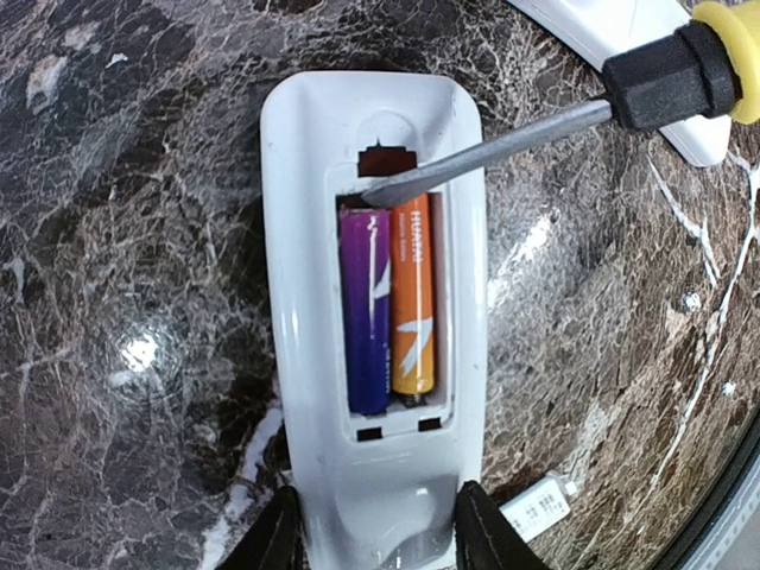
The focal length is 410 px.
Were the white remote located at (597,29) and the purple battery located at (365,228) swapped, would the camera then see the white remote located at (597,29) to the right or left of the purple battery located at (365,228)?
Left
With pixel rows counted downward from the top edge, which has the larger row number, the purple battery located at (365,228) or the white remote located at (597,29)?
The purple battery
